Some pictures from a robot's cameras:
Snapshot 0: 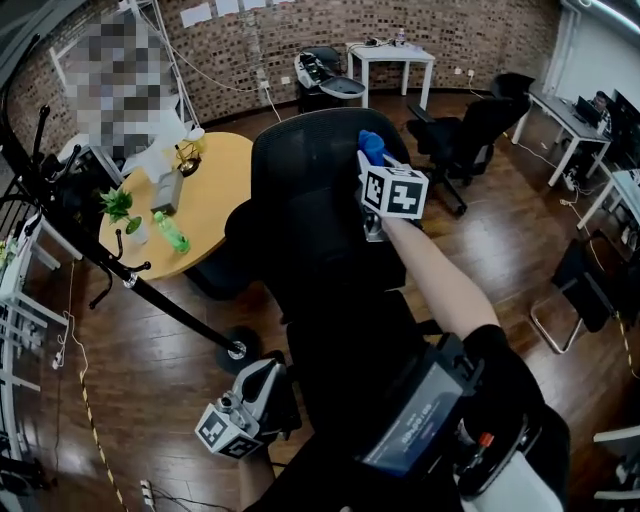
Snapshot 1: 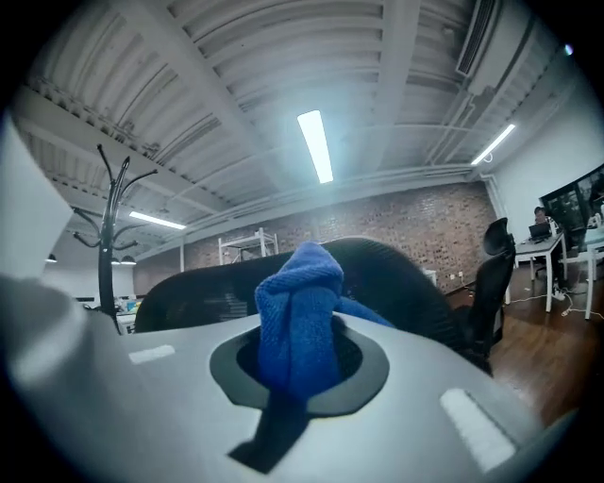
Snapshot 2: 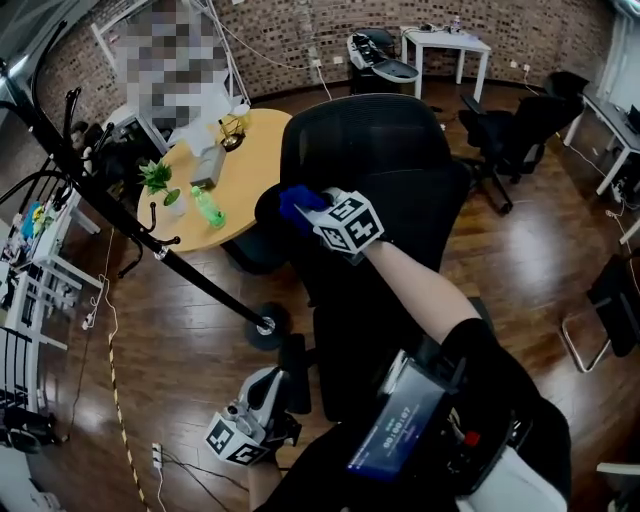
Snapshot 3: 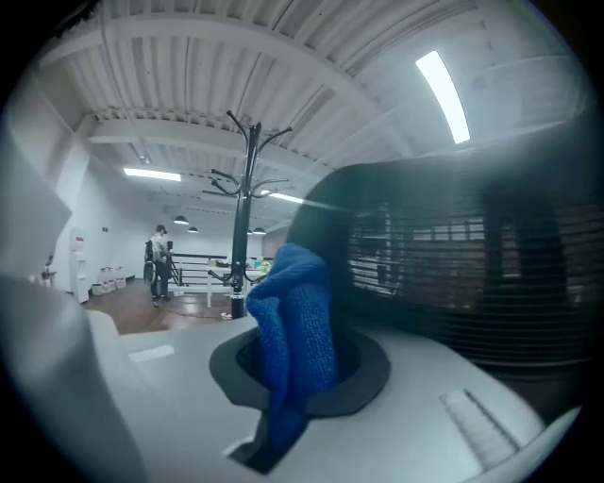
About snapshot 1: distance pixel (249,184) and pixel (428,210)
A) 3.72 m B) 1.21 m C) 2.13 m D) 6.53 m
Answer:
A
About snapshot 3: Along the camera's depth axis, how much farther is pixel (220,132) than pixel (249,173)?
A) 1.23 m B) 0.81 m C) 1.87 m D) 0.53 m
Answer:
A
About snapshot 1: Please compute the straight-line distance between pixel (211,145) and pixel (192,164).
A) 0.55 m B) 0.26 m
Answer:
A
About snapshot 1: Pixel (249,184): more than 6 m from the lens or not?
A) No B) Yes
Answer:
A
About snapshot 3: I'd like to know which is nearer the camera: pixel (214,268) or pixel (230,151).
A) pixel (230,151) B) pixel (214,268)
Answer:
A
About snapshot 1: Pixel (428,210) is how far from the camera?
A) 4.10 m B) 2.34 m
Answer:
B
